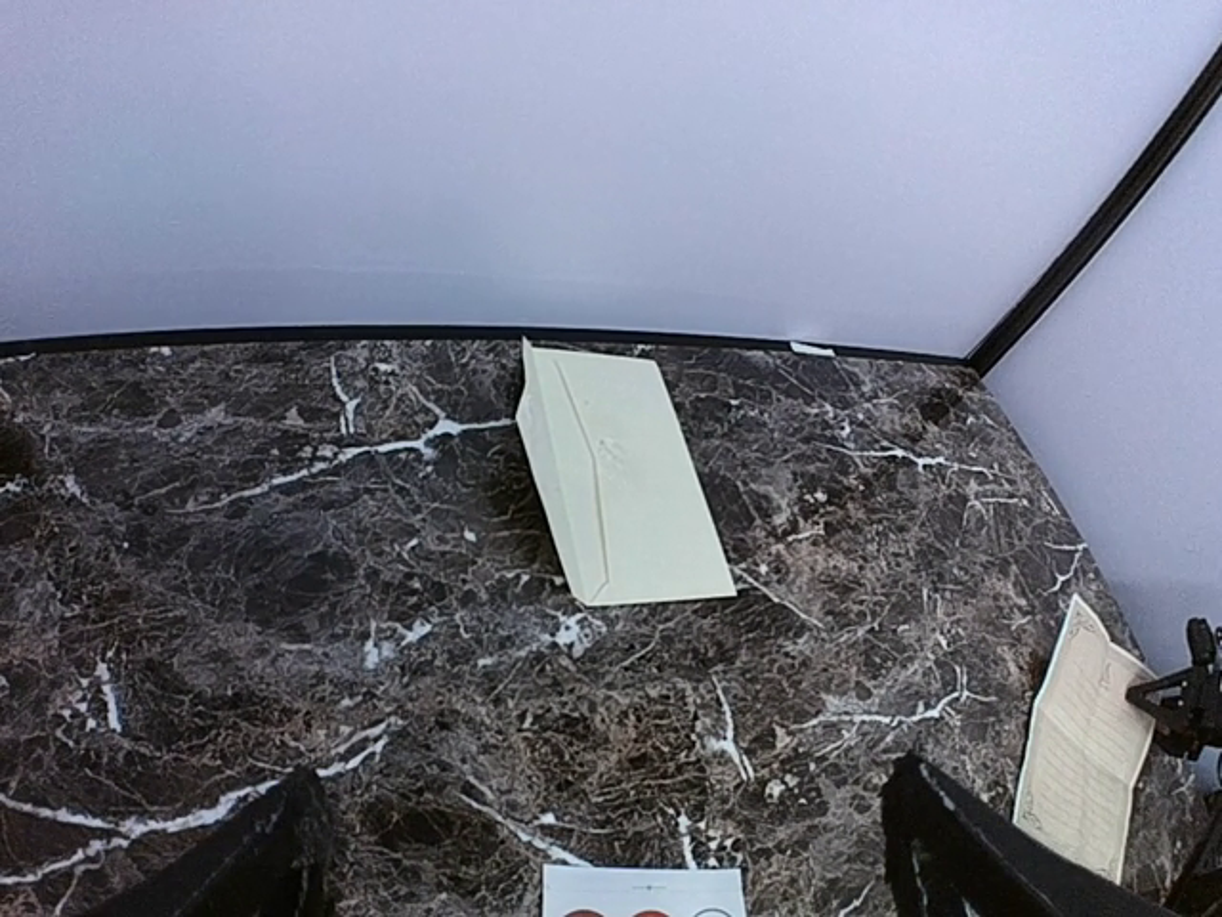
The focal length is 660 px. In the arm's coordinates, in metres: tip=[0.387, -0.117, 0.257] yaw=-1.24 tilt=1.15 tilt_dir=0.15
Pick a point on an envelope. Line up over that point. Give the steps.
Envelope: pixel (617, 482)
Where the gripper would land: (428, 879)
Offset right in the picture: about 0.101 m
Offset up in the picture: about 0.267 m
Picture right, in the arm's axes = (cos(yaw), sin(yaw)) = (cos(-1.24), sin(-1.24)) = (0.325, -0.946)
Picture up, in the arm's axes = (-sin(yaw), cos(yaw)) = (0.946, 0.325)
Move = offset right * picture right + offset up * picture up = 0.101 * (0.325, -0.946) + 0.267 * (0.946, 0.325) = (0.285, -0.009) m
Goal = tip + move = (0.387, -0.117) + (0.285, -0.009) = (0.672, -0.126) m
Length of the move = sqrt(0.285^2 + (-0.009)^2) = 0.285 m
Lined up already (within 0.02 m)? 0.285 >= 0.02, so no
